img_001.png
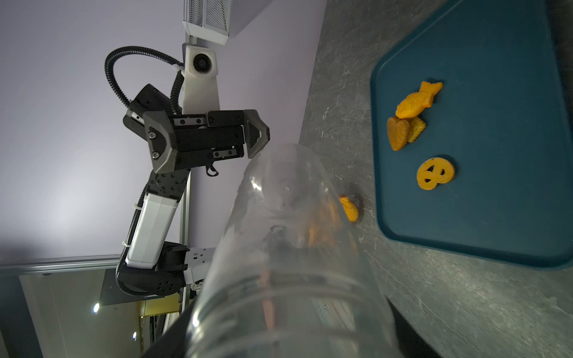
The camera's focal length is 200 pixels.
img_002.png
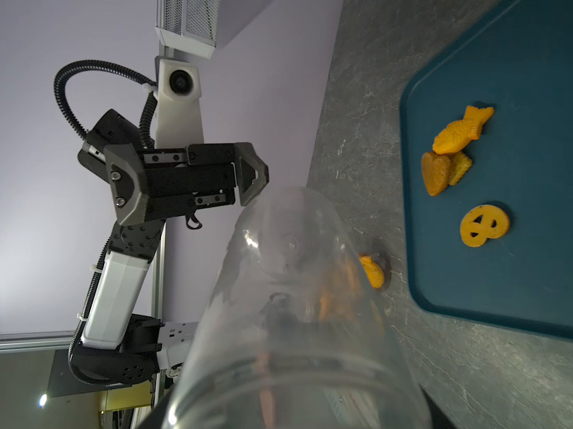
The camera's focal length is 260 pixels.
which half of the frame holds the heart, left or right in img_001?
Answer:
right
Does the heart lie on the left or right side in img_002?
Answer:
right
